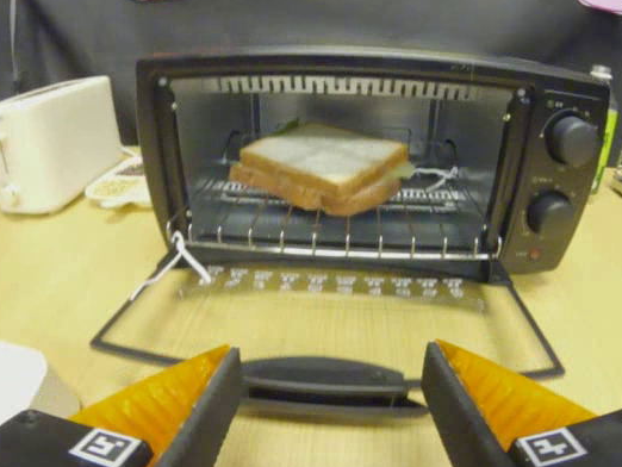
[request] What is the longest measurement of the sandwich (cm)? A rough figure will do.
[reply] Somewhere around 12 cm.
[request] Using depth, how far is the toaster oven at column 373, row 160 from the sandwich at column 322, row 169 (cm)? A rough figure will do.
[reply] It comes to 4 cm.
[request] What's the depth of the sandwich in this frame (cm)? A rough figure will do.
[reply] Roughly 27 cm.
